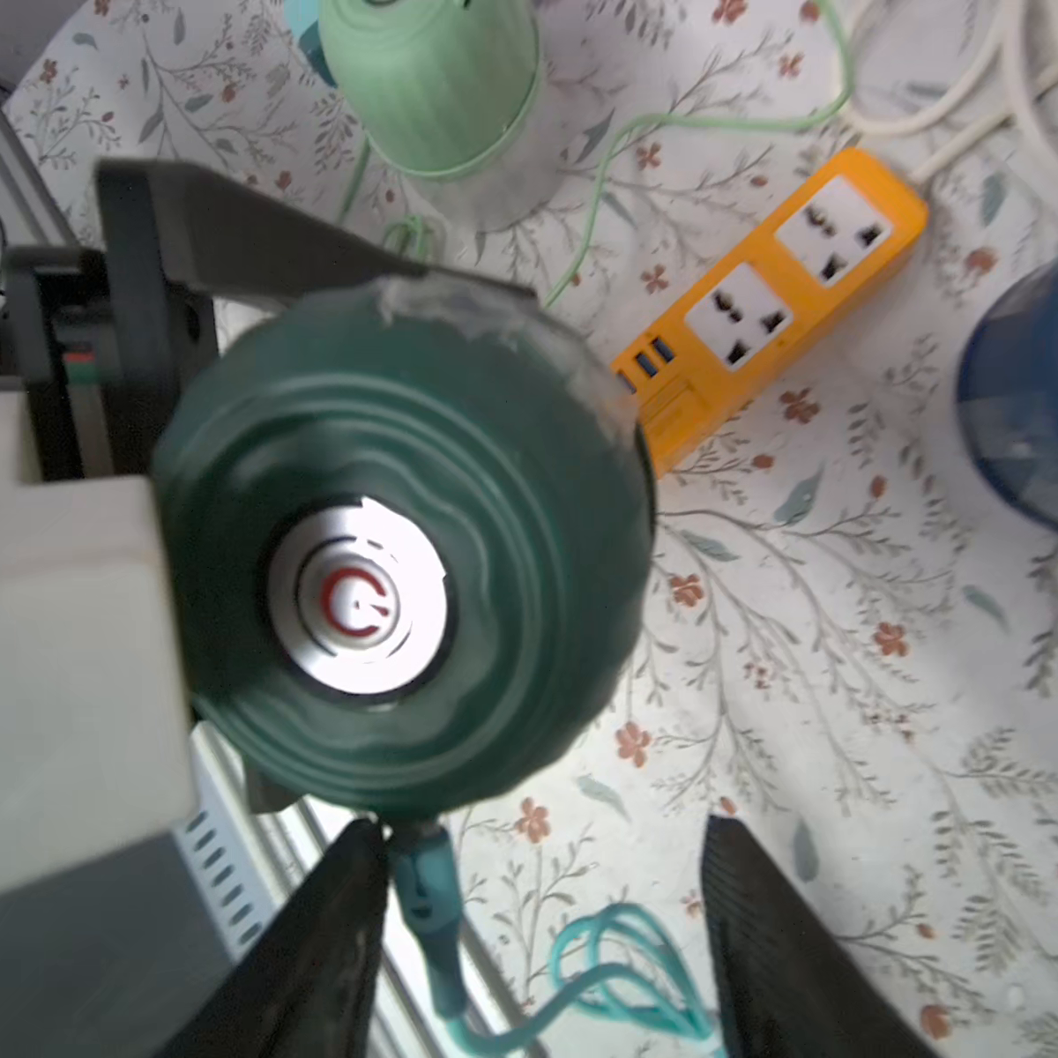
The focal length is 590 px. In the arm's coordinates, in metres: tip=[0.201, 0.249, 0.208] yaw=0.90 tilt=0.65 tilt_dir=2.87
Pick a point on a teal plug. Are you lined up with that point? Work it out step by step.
Teal plug: at (425, 884)
Spot straight below the gripper: (665, 687)
Gap right in the picture ~ -0.020 m
Gap up in the picture ~ -0.006 m
Picture right, in the arm's axes = (cos(yaw), sin(yaw)) = (cos(0.90), sin(0.90)) = (0.622, 0.783)
Picture up, in the arm's axes = (-sin(yaw), cos(yaw)) = (-0.783, 0.622)
Move = gap right * picture right + gap up * picture up = -0.020 * (0.622, 0.783) + (-0.006) * (-0.783, 0.622) = (-0.008, -0.019) m
New position = tip + move = (0.201, 0.249) + (-0.008, -0.019) = (0.193, 0.230) m
Distance to move = sqrt((-0.008)**2 + (-0.019)**2) = 0.021 m
Lined up (within 0.02 m)? 0.021 >= 0.02, so no
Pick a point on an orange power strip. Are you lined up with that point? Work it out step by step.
Orange power strip: at (778, 302)
Spot straight below the gripper: (665, 687)
Gap right in the picture ~ 0.054 m
Gap up in the picture ~ 0.158 m
Picture right, in the arm's axes = (cos(yaw), sin(yaw)) = (cos(0.90), sin(0.90)) = (0.622, 0.783)
Picture up, in the arm's axes = (-sin(yaw), cos(yaw)) = (-0.783, 0.622)
Move = gap right * picture right + gap up * picture up = 0.054 * (0.622, 0.783) + 0.158 * (-0.783, 0.622) = (-0.090, 0.141) m
New position = tip + move = (0.201, 0.249) + (-0.090, 0.141) = (0.111, 0.390) m
Distance to move = sqrt((-0.090)**2 + 0.141**2) = 0.167 m
Lined up (within 0.02 m)? 0.167 >= 0.02, so no
